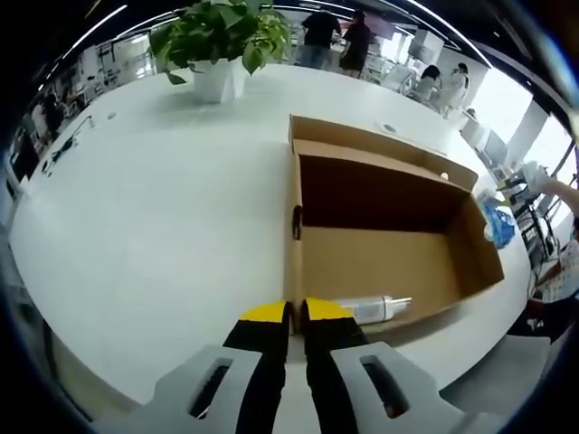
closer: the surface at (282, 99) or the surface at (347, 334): the surface at (347, 334)
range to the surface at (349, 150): 310 mm
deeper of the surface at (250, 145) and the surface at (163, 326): the surface at (250, 145)
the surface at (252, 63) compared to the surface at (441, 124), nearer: the surface at (252, 63)
